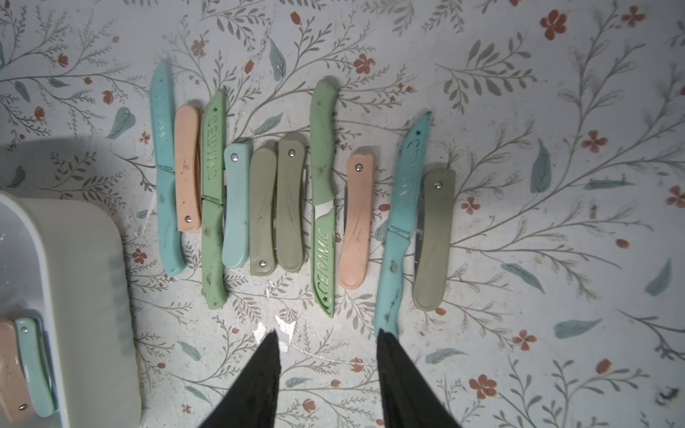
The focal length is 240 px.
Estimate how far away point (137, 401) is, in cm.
22.9
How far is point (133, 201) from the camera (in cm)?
22.2
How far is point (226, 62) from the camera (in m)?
0.200
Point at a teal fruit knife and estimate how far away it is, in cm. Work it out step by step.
Pixel: (412, 150)
Endpoints: (388, 222), (414, 226)
Apparent size = √((414 − 388)² + (226 − 222)²) = 26 px
Real size ≈ 2.0 cm
Depth = focal length × real size / apparent size = 240 × 2.0 / 26 = 18.5 cm
